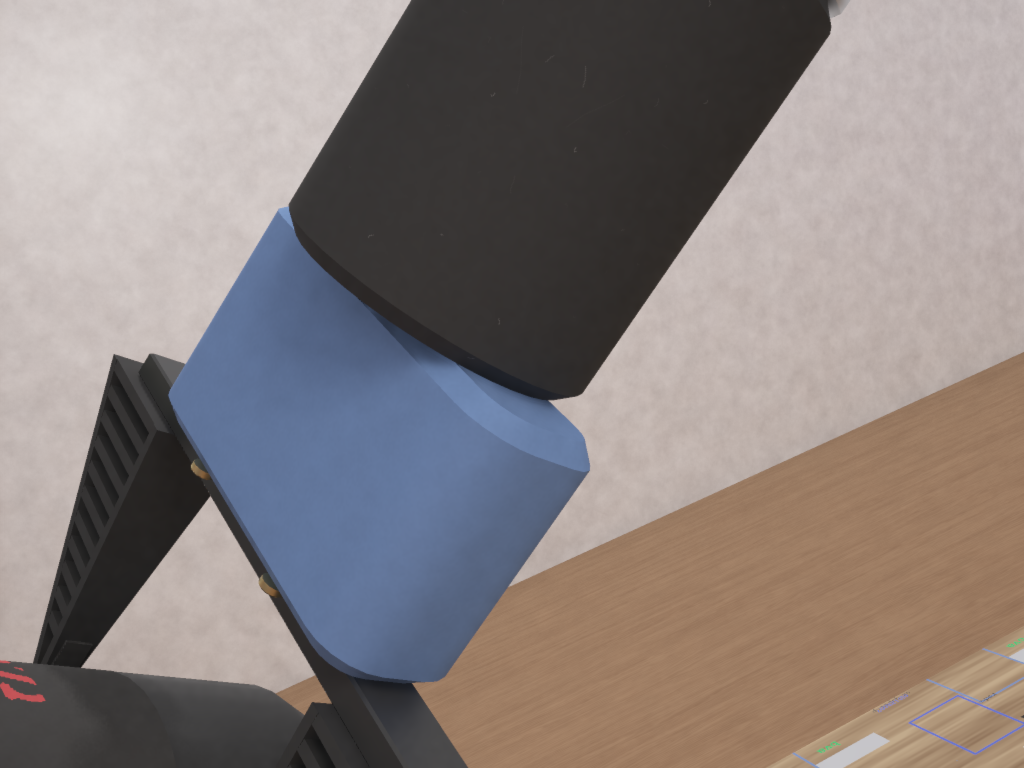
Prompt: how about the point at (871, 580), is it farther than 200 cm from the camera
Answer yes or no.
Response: yes

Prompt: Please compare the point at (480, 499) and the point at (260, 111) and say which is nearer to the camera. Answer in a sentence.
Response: Of the point at (480, 499) and the point at (260, 111), the one in front from the camera's view is the point at (480, 499).

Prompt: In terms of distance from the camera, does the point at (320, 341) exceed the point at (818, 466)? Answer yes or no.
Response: no

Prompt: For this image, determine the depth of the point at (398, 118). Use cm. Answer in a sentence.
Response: From the look of it, the point at (398, 118) is 16.7 cm from the camera.

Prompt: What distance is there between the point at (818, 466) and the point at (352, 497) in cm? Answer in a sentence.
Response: The segment joining the point at (818, 466) and the point at (352, 497) has a length of 376.7 cm.

